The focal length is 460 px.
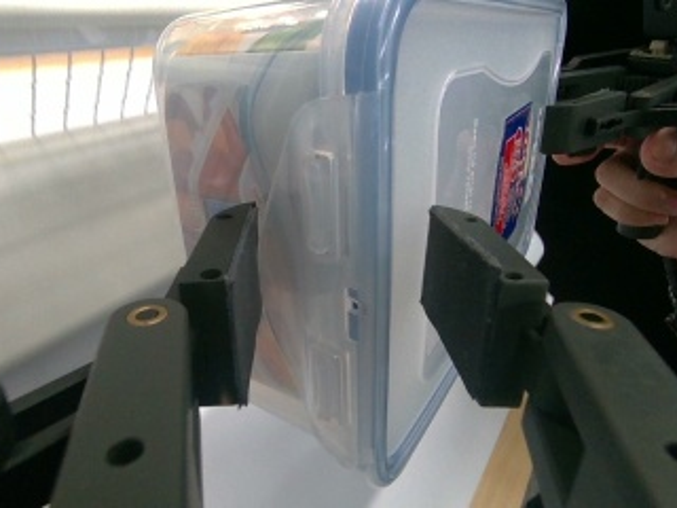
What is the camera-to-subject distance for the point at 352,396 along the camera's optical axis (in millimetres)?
132

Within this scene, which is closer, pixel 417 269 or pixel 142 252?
pixel 417 269

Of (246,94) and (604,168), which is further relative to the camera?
(604,168)

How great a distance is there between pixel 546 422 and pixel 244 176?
3.92 inches

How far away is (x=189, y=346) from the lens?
69 millimetres

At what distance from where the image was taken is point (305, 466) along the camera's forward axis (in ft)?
0.948

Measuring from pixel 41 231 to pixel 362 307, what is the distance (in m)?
0.260

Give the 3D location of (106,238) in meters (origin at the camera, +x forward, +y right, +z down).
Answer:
(0.304, -0.158, -0.011)

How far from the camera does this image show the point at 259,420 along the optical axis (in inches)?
11.52

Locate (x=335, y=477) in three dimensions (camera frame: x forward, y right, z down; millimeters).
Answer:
(295, -2, 144)

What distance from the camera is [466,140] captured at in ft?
0.555

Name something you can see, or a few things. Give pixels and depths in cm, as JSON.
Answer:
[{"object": "box", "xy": [362, 212], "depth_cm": 10.5}]

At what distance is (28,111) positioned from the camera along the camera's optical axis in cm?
34.3

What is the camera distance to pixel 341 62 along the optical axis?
0.320ft

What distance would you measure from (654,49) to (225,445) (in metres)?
0.336

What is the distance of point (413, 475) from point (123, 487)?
12.48 inches

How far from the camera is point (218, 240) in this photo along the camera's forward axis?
0.306ft

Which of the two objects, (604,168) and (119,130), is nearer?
(604,168)
